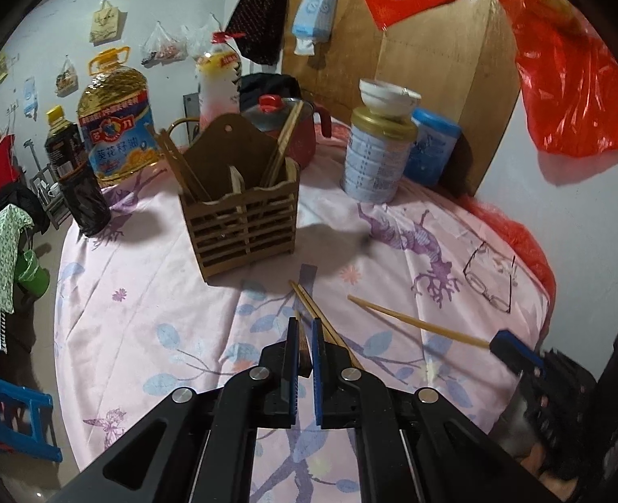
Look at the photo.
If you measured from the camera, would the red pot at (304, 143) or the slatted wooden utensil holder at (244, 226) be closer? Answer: The slatted wooden utensil holder is closer.
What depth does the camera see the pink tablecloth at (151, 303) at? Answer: Estimated at 28.5 centimeters.
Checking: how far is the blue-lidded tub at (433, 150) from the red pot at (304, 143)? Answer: The distance is about 30.1 centimeters.
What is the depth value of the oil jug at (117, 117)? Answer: About 31.4 centimeters.
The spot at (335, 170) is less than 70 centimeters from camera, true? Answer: Yes
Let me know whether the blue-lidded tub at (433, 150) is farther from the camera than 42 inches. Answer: No
